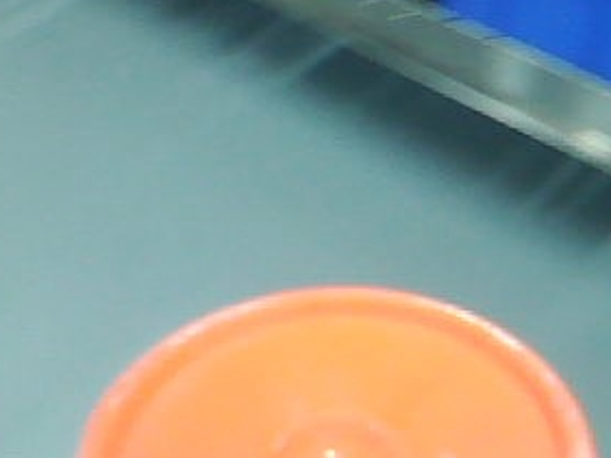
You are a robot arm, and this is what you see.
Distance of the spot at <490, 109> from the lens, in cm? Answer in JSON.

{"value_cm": 142.2}

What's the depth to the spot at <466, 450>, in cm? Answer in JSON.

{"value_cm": 10.4}

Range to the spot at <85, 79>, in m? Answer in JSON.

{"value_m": 1.924}

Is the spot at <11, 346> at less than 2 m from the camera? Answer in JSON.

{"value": true}

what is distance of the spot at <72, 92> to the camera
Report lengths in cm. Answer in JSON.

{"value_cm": 190.0}

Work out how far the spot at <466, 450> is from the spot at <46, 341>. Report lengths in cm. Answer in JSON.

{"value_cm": 145.8}

